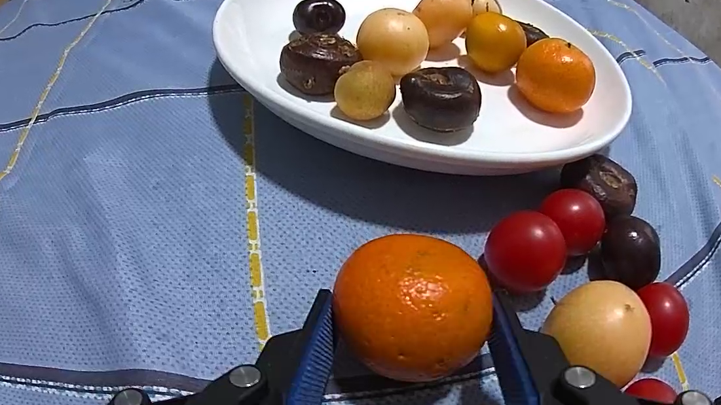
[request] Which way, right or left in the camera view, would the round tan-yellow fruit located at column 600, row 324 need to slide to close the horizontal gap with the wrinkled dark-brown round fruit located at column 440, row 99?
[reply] left
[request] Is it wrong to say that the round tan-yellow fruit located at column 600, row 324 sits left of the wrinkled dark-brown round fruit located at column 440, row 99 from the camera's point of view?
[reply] yes
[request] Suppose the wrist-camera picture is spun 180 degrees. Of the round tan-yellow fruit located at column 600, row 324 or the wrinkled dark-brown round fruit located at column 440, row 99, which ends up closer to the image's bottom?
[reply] the wrinkled dark-brown round fruit
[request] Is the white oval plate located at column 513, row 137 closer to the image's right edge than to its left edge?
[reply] yes
